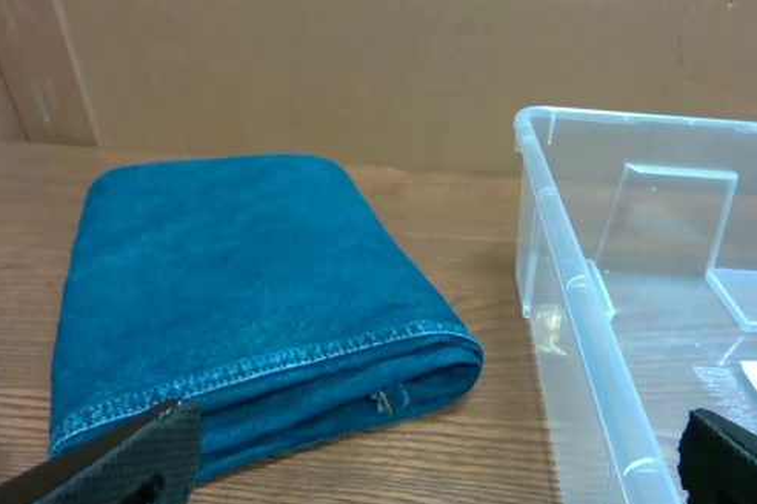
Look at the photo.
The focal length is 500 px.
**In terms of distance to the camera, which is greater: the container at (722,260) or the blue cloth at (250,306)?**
the container

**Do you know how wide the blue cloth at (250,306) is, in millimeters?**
approximately 220mm

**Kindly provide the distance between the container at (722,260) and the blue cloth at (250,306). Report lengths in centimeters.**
approximately 38.5cm

